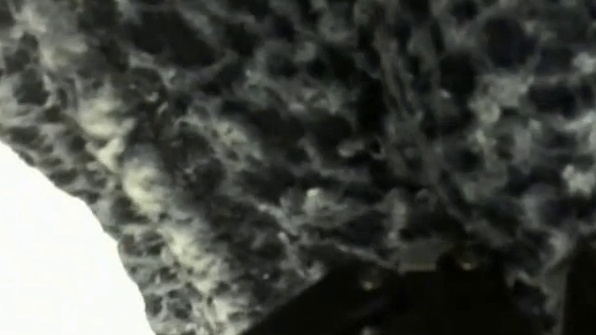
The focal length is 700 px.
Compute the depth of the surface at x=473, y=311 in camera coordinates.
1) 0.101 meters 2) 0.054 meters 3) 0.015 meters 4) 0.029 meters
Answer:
1
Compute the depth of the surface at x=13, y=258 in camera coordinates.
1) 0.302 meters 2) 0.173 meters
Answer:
1
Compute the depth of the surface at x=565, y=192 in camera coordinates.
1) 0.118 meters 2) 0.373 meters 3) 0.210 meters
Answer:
1
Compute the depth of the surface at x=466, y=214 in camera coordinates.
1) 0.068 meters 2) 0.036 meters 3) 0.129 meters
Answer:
3
